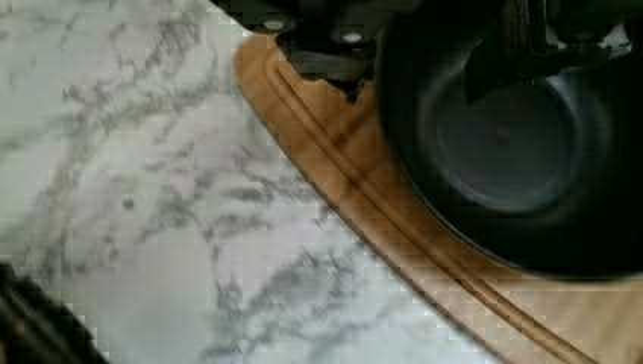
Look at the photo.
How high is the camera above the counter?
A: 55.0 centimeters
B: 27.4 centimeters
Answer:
B
